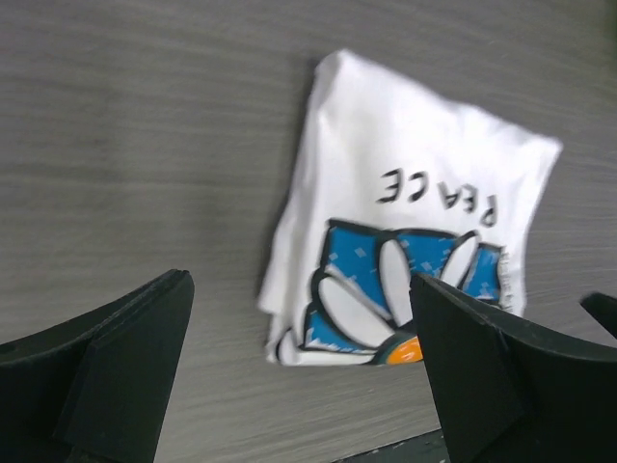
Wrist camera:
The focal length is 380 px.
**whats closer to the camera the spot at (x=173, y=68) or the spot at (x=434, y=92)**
the spot at (x=173, y=68)

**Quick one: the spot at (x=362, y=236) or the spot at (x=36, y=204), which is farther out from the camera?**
the spot at (x=362, y=236)

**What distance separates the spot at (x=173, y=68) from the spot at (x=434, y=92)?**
21.7 cm

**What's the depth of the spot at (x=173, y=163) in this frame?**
23.7 cm

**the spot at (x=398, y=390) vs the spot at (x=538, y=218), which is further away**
the spot at (x=538, y=218)

